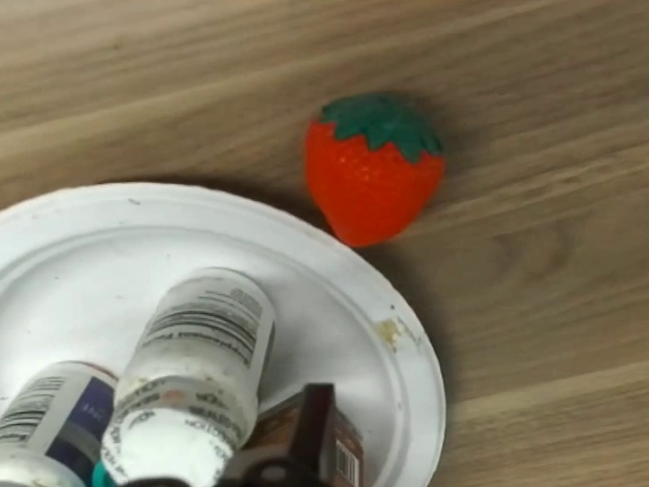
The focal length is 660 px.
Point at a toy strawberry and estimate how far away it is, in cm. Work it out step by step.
Pixel: (372, 174)
Endpoints: (332, 101), (411, 223)
Apparent size = sqrt((411 - 332)^2 + (223 - 101)^2) = 145 px
Physical size ≈ 4.5 cm
Distance = focal length * physical size / apparent size = 660 * 4.5 / 145 = 20.5 cm
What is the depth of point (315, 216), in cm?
25.0
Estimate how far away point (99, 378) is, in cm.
27.5
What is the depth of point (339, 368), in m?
0.285
